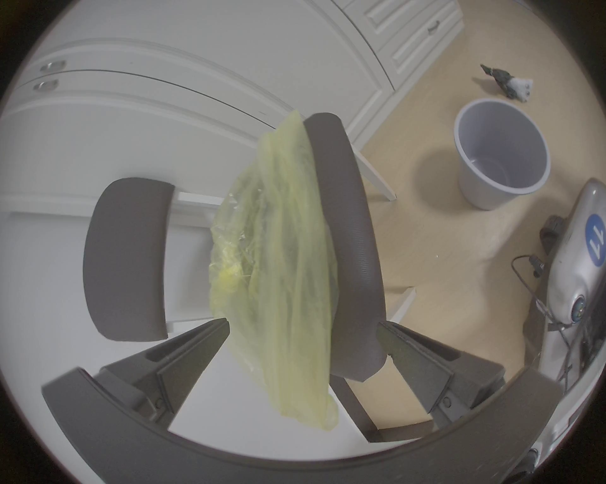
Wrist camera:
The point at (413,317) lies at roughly 45.4 centimeters from the camera.
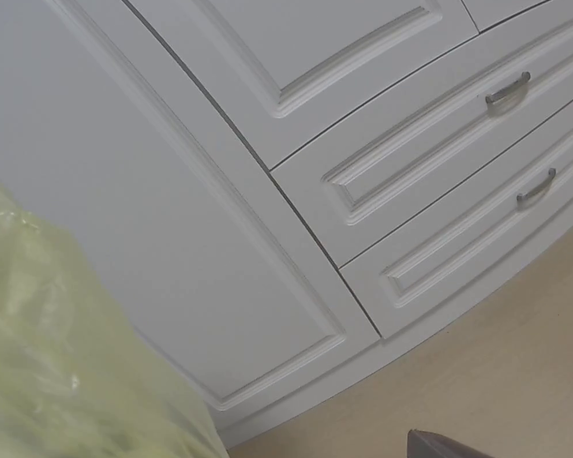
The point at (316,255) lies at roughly 45.2 centimeters from the camera.
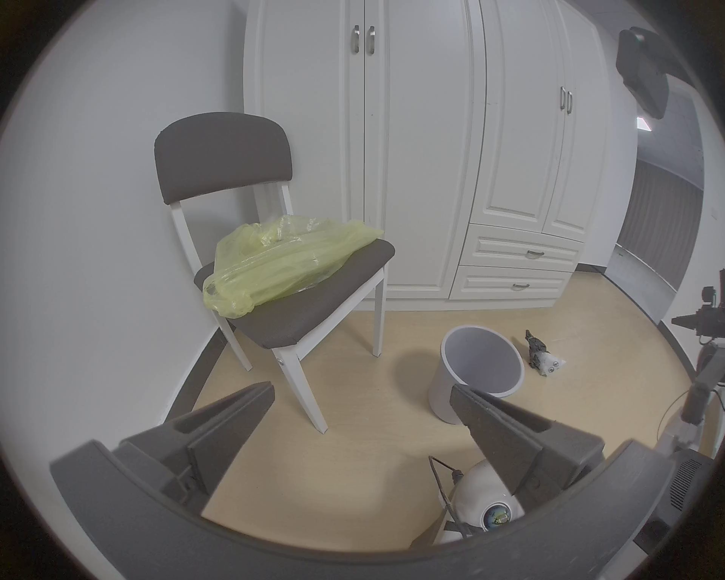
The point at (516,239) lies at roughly 68.7 centimeters from the camera.
